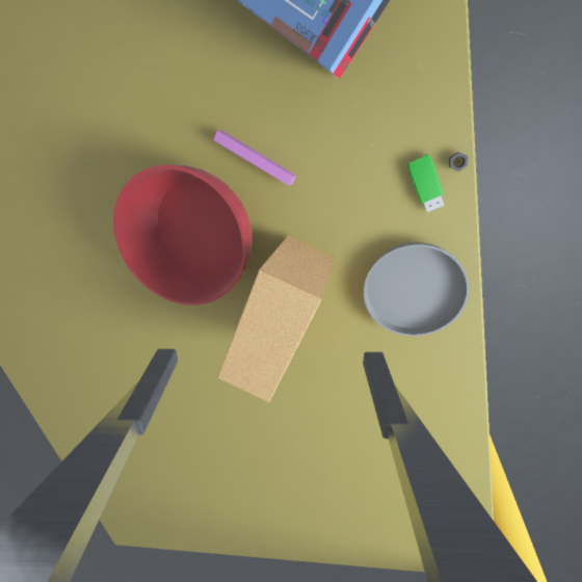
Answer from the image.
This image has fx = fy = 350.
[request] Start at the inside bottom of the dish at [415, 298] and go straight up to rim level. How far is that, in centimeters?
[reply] 1.1 cm.
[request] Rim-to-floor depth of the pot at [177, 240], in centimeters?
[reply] 4.7 cm.
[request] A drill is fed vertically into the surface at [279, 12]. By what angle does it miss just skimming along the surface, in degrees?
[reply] 61 degrees.
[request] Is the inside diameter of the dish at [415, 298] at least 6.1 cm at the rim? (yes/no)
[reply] Yes.
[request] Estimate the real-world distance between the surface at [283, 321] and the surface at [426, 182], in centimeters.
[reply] 16.5 cm.
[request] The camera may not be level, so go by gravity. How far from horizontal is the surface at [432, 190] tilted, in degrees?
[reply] 1 degree.
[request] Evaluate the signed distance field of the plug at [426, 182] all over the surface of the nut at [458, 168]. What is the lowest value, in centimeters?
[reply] 1.0 cm.
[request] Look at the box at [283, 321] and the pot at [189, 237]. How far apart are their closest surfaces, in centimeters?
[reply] 2.0 cm.
